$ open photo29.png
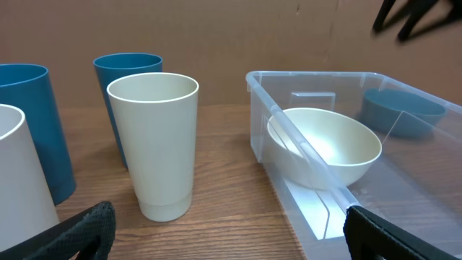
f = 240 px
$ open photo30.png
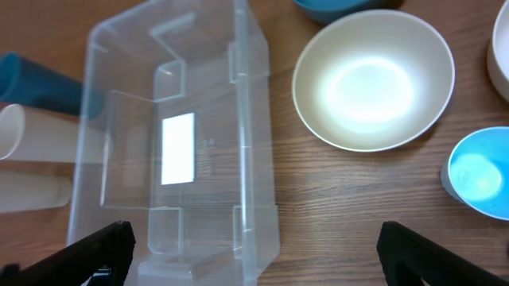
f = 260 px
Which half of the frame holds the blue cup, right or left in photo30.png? Right.
